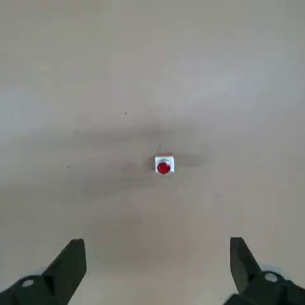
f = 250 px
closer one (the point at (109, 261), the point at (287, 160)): point at (287, 160)
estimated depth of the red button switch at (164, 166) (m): 0.50
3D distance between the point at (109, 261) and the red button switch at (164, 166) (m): 0.28
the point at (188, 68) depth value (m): 0.51
